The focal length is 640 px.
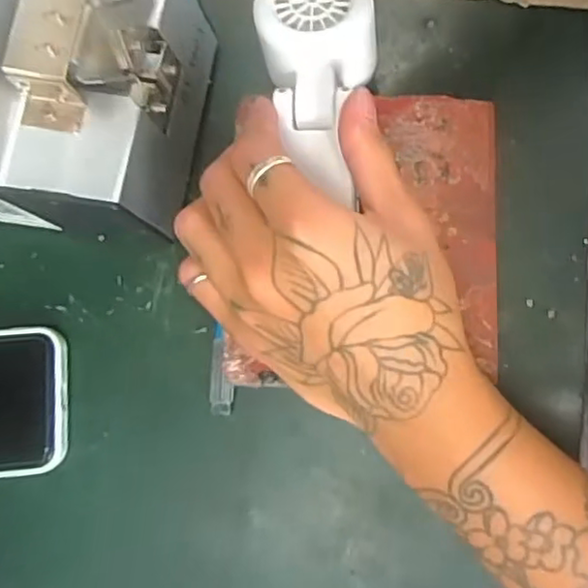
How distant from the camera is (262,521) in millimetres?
342

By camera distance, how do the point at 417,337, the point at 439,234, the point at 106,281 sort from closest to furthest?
the point at 417,337 < the point at 439,234 < the point at 106,281

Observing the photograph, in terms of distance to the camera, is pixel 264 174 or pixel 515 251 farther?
pixel 515 251

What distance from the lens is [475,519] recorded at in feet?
0.82

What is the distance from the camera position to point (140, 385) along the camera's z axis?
0.36 metres

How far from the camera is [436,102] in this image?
309 mm

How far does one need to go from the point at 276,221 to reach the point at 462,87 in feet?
0.58

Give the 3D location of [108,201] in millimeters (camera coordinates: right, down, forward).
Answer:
(-77, -41, 286)

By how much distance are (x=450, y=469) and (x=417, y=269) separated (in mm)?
80

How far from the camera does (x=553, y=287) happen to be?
1.061 feet

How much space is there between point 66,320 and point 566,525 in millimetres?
271

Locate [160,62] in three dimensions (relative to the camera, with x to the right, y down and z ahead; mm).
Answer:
(-60, -109, 305)

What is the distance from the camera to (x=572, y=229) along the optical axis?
327mm

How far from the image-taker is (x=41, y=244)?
37.7 cm

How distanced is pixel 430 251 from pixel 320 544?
0.557ft

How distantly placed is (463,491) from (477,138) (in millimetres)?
168

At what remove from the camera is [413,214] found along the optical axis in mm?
263

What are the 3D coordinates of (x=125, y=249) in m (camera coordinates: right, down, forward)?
(-0.089, -0.026, 0.367)

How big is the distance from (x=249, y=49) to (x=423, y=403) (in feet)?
0.80

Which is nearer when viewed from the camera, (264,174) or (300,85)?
(264,174)

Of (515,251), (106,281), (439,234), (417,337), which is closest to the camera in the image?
(417,337)

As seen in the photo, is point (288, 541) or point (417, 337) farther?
point (288, 541)

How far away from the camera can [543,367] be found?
326mm
